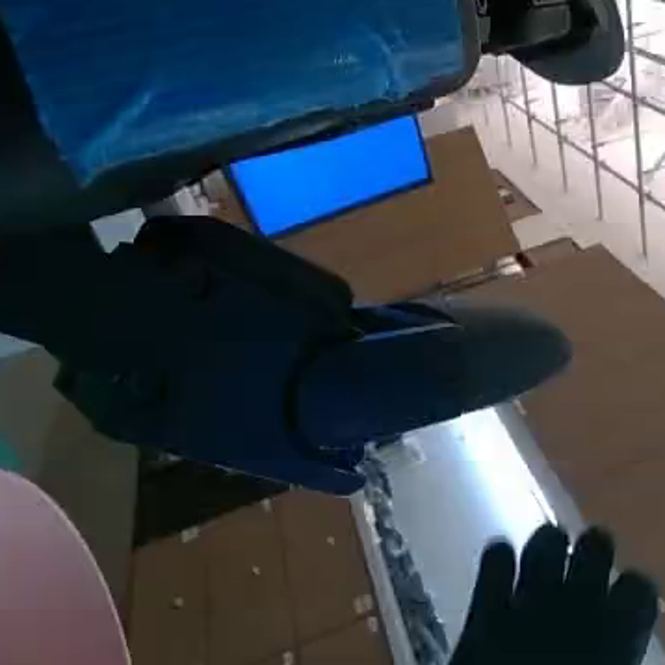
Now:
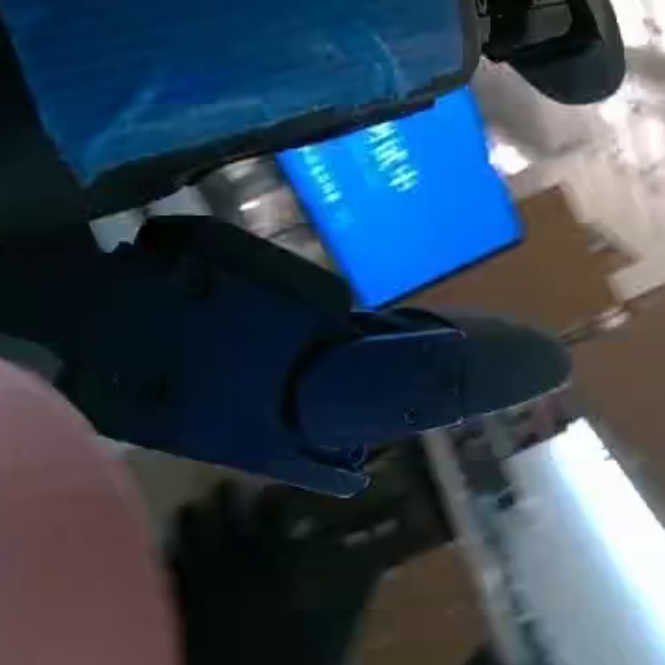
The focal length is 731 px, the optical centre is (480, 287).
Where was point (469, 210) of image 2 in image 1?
[381, 145]
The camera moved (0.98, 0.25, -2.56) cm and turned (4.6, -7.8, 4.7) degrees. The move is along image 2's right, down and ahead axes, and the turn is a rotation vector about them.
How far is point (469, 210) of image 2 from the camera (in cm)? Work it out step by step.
Match in image 1: (381, 145)
Lens distortion: small
Corrected for the turn = (381, 145) rotated by (-4.6, 7.8, -4.7) degrees = (473, 211)
Parallax in x = 473 - 469 = 4 px, too small to triangulate
Depth by eye ≈ 152.2 cm
